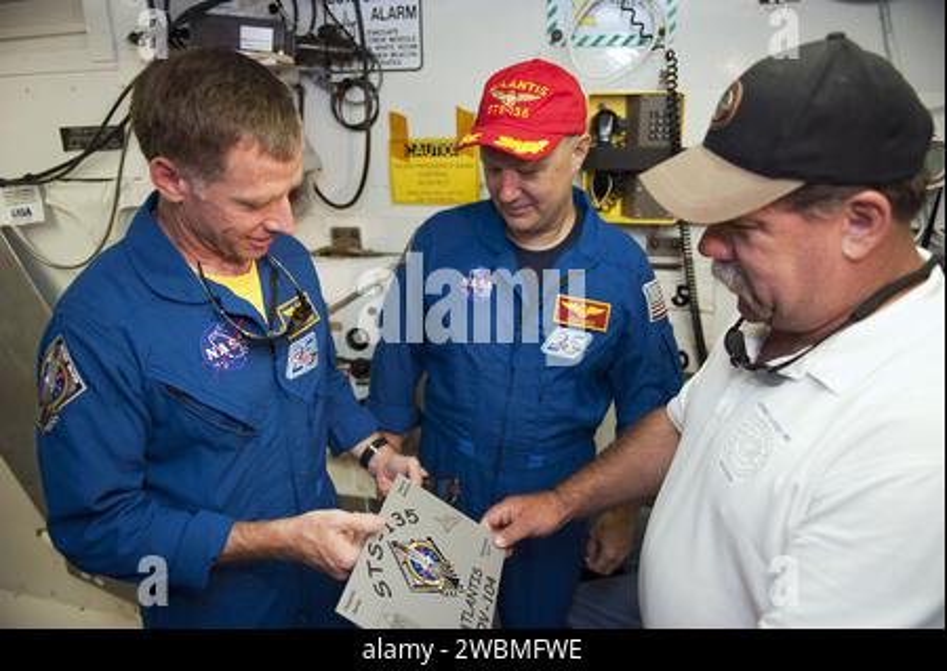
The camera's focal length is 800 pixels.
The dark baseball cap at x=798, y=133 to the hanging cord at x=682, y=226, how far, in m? 0.745
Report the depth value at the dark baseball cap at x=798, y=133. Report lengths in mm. 765
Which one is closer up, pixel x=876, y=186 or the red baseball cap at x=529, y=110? pixel x=876, y=186
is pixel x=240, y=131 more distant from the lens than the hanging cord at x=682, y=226 nope
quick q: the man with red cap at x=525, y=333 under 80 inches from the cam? yep
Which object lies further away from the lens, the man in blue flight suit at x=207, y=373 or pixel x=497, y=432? pixel x=497, y=432
